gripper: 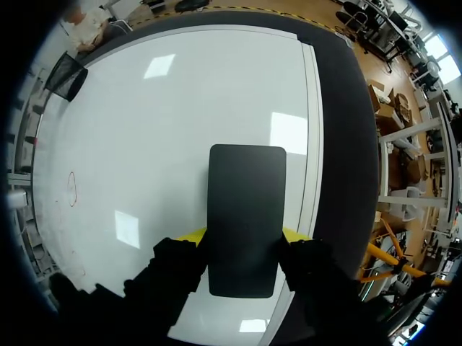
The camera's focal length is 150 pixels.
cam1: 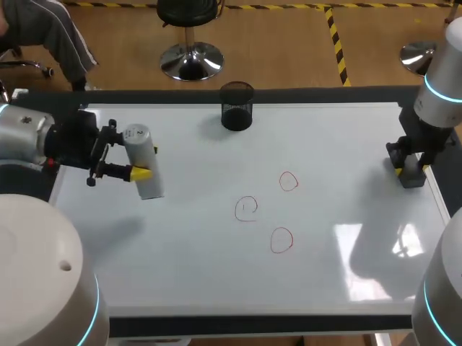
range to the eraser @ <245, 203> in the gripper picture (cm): 9
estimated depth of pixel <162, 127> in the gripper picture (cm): 13
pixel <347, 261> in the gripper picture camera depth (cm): 13
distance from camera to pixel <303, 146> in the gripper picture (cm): 13
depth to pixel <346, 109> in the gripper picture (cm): 14
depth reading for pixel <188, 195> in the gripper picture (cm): 13
